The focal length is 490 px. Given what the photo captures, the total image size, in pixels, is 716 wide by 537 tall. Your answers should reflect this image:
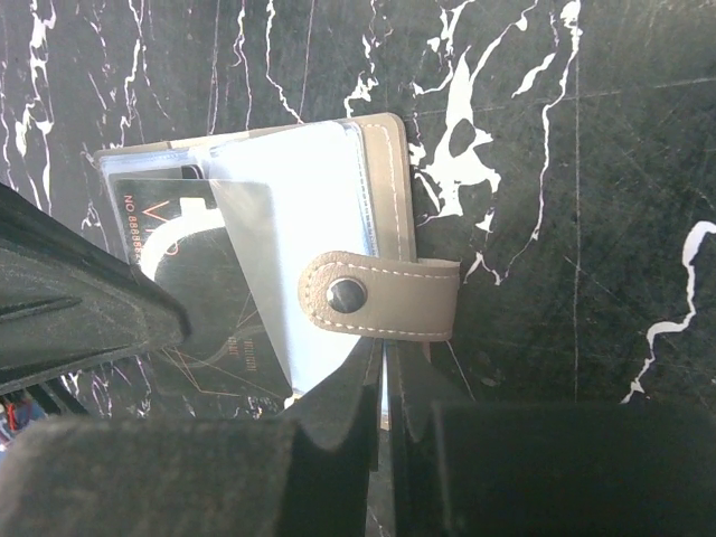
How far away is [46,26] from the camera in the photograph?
8.96 inches

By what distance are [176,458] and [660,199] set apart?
0.344ft

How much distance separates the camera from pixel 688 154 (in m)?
0.093

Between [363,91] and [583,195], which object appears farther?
[363,91]

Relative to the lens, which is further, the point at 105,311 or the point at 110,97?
the point at 110,97

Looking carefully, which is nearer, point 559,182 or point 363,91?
point 559,182

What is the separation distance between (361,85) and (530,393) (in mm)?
98

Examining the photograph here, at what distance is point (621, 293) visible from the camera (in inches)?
4.31

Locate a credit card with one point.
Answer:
[179,285]

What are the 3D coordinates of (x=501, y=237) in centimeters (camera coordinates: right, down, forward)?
(3.7, -0.8, 12.4)

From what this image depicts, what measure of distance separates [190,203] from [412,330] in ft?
0.354

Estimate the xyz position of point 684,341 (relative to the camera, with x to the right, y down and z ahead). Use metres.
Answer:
(0.074, 0.017, 0.104)

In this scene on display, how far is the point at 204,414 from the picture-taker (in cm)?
25.1

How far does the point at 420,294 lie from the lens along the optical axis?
12.6cm

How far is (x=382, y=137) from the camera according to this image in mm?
131

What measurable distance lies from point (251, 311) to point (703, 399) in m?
0.145

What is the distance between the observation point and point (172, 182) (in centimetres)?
19.6

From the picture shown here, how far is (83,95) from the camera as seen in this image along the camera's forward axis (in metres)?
0.227
